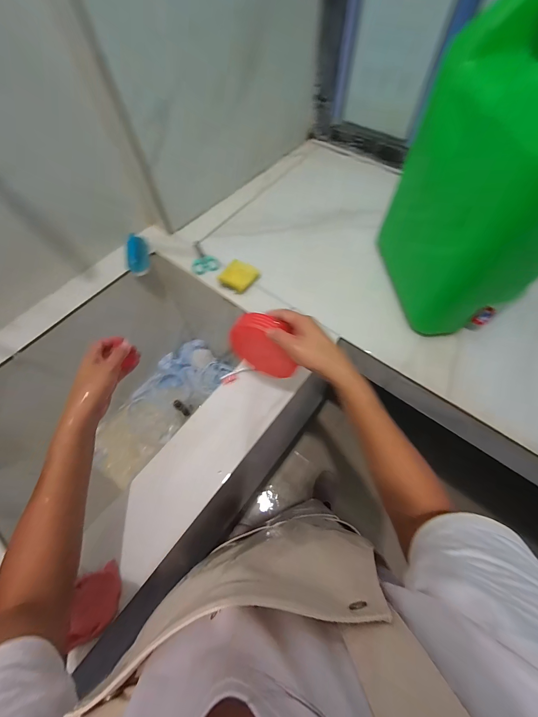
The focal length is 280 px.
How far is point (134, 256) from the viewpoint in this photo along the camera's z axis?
67.3 cm

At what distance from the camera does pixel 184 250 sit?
28.39 inches

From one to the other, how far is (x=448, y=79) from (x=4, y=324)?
3.205ft

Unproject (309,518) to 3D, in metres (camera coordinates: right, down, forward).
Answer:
(0.078, 0.310, 0.536)

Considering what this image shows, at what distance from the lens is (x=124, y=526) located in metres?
0.45

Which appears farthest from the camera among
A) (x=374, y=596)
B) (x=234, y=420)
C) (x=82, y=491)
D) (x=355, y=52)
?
(x=355, y=52)

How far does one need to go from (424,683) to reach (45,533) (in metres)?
0.37

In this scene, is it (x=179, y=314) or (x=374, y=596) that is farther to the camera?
(x=179, y=314)

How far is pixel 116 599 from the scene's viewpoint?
0.41m

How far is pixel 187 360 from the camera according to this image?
100.0 cm

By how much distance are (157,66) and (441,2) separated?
631 millimetres

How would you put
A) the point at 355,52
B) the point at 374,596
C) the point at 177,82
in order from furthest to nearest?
the point at 355,52
the point at 177,82
the point at 374,596

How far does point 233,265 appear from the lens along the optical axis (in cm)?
65.5

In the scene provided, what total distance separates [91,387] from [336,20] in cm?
105.6

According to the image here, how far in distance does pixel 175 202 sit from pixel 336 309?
49.5 centimetres

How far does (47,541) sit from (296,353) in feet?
1.16

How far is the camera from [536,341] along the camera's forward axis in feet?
1.79

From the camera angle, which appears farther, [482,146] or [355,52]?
[355,52]

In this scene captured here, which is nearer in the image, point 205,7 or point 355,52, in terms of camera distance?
point 205,7

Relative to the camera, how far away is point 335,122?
2.841 feet

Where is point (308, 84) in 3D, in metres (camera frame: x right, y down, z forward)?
(0.117, -0.804, 0.809)

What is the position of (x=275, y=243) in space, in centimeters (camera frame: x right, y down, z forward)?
(1.9, -31.9, 76.4)

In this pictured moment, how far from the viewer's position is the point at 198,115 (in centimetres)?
65.3
